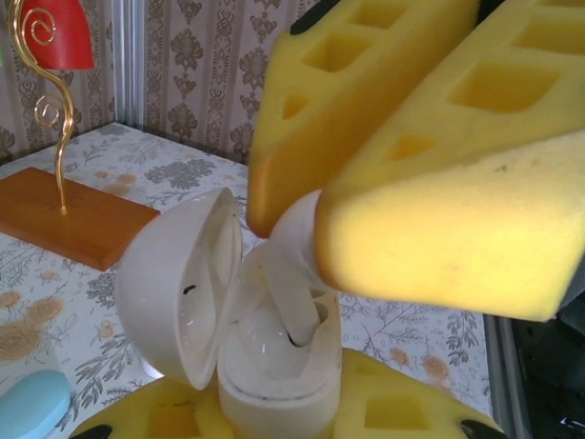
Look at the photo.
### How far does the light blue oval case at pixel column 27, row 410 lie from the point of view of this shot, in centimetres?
28.3 centimetres.

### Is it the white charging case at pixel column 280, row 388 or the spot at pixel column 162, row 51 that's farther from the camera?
The spot at pixel column 162, row 51.

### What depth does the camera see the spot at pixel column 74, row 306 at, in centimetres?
40.0 centimetres.

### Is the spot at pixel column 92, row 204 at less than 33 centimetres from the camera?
No.

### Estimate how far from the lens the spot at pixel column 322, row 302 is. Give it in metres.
0.073 metres.

